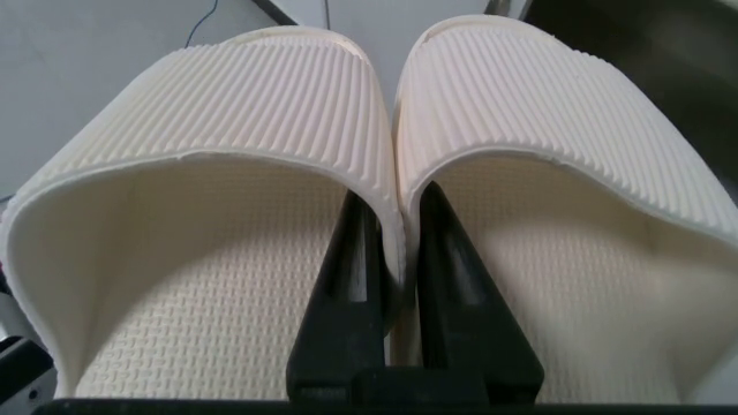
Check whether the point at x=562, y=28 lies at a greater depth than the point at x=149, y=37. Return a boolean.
False
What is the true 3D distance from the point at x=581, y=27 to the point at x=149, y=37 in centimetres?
I'd say 141 cm.
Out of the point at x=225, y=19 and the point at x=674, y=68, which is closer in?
I'd say the point at x=674, y=68.
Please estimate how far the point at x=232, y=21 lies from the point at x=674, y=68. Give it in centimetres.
Straight line: 132 cm.
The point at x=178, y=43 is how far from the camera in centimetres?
Approximately 131 cm.
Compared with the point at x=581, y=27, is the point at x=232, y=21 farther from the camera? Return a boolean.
True
